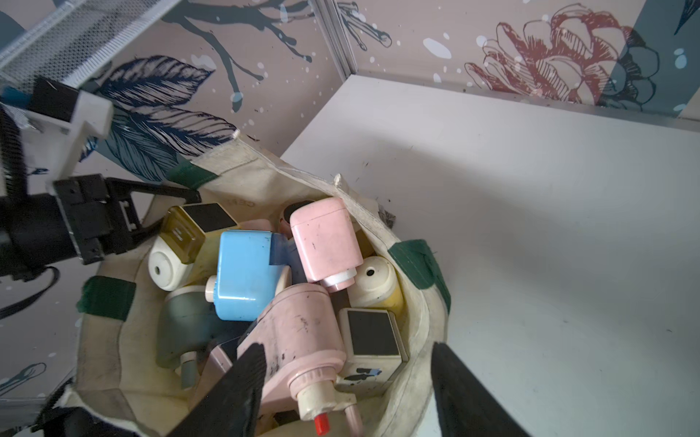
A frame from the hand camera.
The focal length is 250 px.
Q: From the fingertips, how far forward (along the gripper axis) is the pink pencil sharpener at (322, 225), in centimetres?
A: I'd say 10.7 cm.
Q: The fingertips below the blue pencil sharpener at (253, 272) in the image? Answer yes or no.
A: Yes.
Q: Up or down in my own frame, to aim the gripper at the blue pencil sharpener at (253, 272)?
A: It's down in the gripper's frame.
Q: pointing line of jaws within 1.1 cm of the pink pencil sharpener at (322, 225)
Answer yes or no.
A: No.
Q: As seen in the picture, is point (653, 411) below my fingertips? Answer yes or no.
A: Yes.
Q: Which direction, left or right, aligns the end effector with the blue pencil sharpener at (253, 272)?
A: Left, that's it.
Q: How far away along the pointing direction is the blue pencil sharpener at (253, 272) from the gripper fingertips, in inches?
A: Close to 4.8 in.
